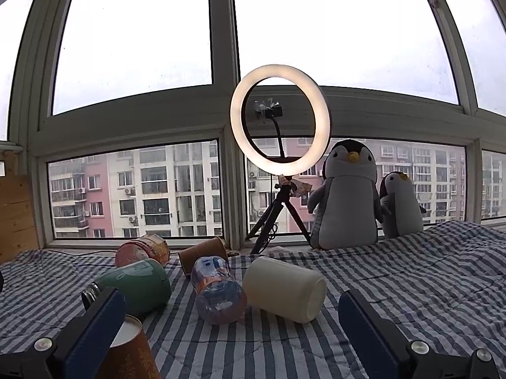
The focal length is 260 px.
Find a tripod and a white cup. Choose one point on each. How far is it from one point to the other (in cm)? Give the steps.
Tripod: pixel (278, 204), depth: about 62.2 cm
White cup: pixel (285, 294), depth: about 31.3 cm
Difference in the image plane: about 13.2 cm
Depth difference = 62.2 - 31.3 = 30.9 cm
Total distance = sqrt(difference in the image plane^2 + depth difference^2) = sqrt(13.2^2 + 30.9^2) = 33.6 cm
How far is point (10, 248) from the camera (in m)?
0.61
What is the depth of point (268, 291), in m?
0.33
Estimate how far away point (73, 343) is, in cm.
6.7
